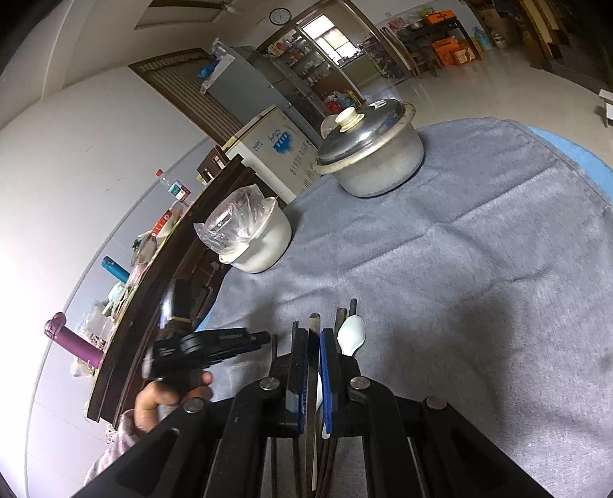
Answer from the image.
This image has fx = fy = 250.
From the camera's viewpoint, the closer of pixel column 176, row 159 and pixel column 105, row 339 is pixel column 105, row 339.
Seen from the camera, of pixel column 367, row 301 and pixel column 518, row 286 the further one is pixel column 367, row 301.
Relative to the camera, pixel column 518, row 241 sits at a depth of 18.3 centimetres.
